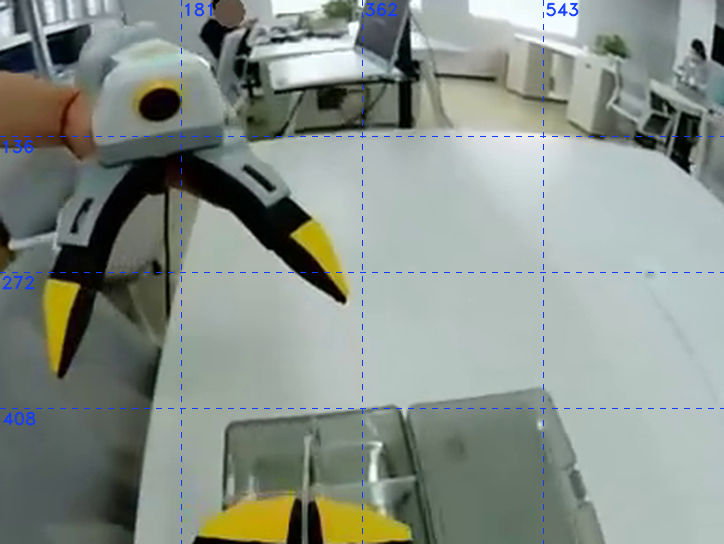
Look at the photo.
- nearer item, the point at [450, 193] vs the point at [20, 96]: The point at [20, 96].
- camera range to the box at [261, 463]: 9.6 inches.
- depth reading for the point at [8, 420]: 6.8 inches.
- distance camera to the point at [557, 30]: 154.7 inches.
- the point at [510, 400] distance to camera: 10.5 inches.
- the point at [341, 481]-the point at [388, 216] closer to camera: The point at [341, 481].
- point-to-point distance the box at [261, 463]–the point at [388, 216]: 13.7 inches.
